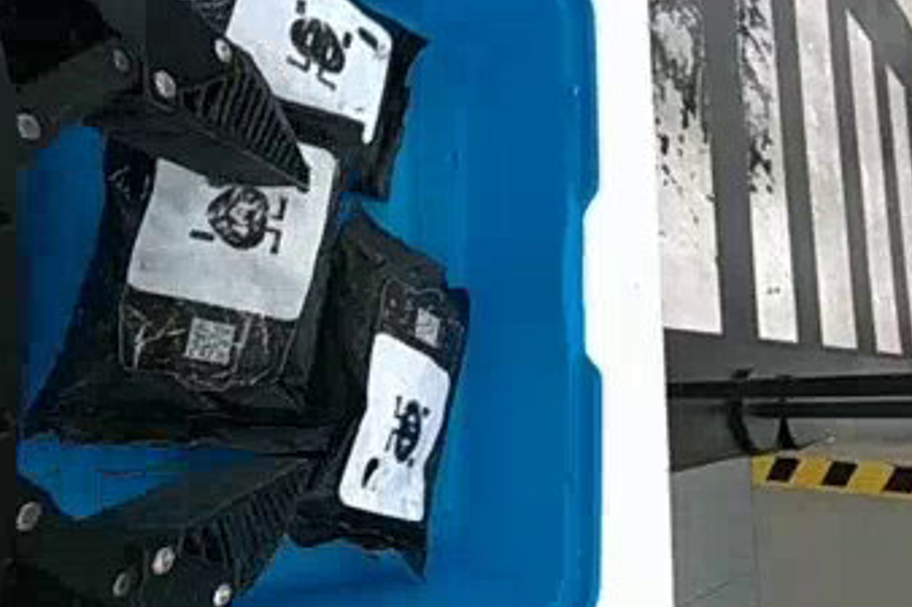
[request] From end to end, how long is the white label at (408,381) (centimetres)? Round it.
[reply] Roughly 7 cm
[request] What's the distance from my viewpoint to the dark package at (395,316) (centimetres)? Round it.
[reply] Roughly 24 cm
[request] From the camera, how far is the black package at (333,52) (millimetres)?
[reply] Roughly 223 mm
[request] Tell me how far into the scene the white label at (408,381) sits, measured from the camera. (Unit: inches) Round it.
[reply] Roughly 10 in
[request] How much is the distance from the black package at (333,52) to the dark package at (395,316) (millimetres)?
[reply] Roughly 104 mm
